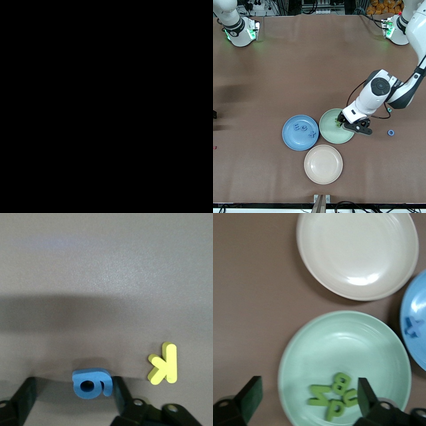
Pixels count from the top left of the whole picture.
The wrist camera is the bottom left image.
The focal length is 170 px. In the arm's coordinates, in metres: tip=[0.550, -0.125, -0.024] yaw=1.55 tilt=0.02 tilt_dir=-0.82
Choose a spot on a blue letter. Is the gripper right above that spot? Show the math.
Blue letter: pixel (91, 382)
Going straight down, the gripper lands at: (75, 382)
Error right in the image ≈ 0.016 m
Error up in the image ≈ 0.010 m
Image right, in the arm's axes = (cos(yaw), sin(yaw)) = (cos(1.55), sin(1.55)) = (0.021, 1.000)
Image up, in the arm's axes = (-sin(yaw), cos(yaw)) = (-1.000, 0.021)
Move = error right · image right + error up · image up = 0.016 · (0.021, 1.000) + 0.010 · (-1.000, 0.021) = (-0.010, 0.016) m
Goal = tip + move = (0.550, -0.125) + (-0.010, 0.016) = (0.540, -0.109) m
Distance to move = √((-0.010)² + 0.016²) = 0.019 m
Lined up (within 0.02 m)? 0.019 < 0.02, so yes
